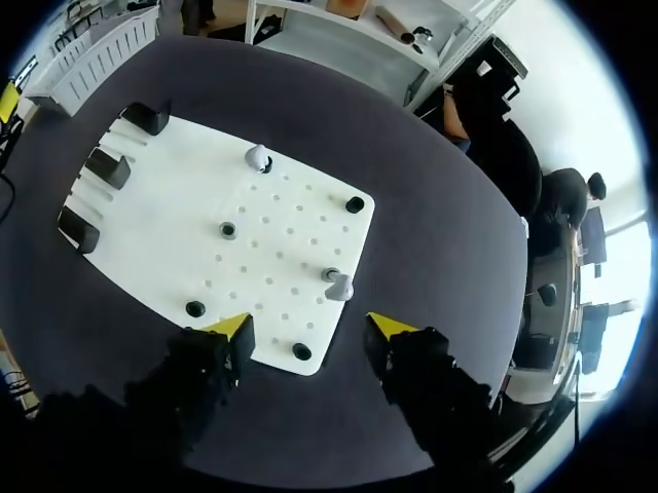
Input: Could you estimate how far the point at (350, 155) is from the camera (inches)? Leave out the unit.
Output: 7.9
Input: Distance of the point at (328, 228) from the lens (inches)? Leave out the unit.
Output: 6.8
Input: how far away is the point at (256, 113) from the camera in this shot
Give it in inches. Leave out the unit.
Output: 7.3
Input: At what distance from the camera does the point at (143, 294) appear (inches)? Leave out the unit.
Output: 4.9
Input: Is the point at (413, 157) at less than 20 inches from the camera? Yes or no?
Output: Yes
